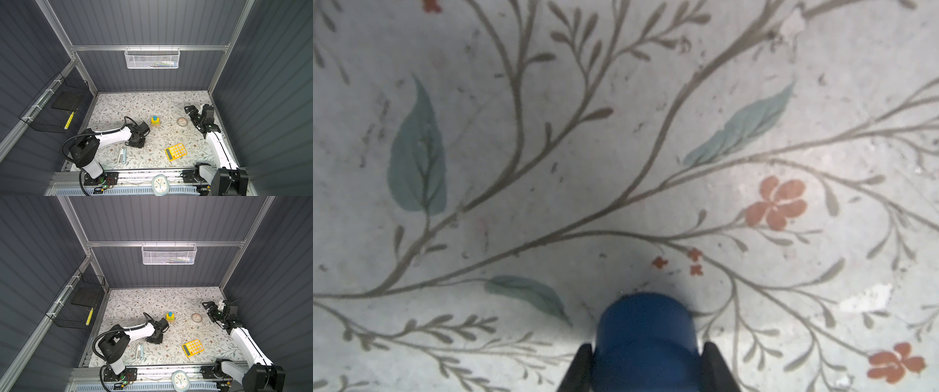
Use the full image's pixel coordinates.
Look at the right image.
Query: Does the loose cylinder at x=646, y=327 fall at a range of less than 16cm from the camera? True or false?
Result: True.
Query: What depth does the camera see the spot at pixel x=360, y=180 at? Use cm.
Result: Roughly 8.6cm.
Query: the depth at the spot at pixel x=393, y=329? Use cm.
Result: Roughly 10.8cm.
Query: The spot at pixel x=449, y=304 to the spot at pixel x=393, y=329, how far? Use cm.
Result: Roughly 2.1cm.
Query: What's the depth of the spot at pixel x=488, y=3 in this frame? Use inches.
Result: Roughly 2.7in.
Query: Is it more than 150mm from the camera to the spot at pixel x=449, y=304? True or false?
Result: False.
